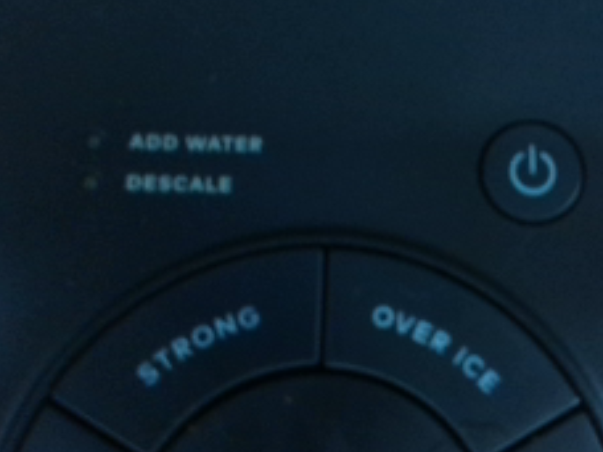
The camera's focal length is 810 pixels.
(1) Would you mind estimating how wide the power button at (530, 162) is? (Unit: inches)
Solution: 0.4 inches.
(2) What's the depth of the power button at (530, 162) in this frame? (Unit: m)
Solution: 0.094 metres.
